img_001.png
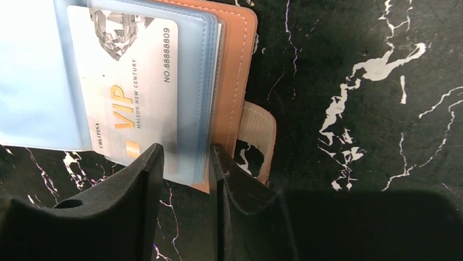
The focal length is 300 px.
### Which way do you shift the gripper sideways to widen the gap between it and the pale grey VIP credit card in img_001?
Right.

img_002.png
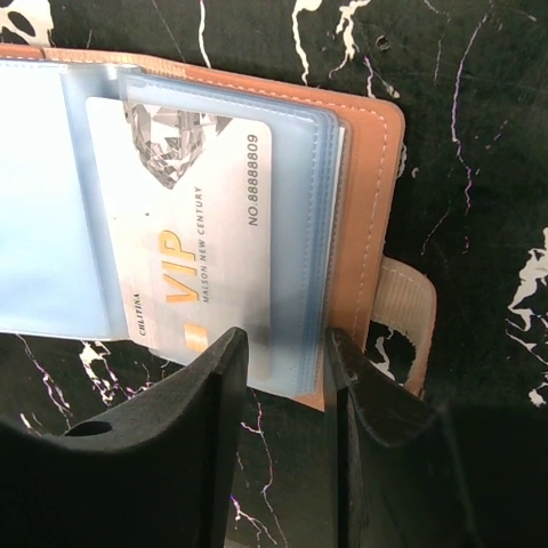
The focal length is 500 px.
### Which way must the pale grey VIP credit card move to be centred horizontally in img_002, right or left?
Right.

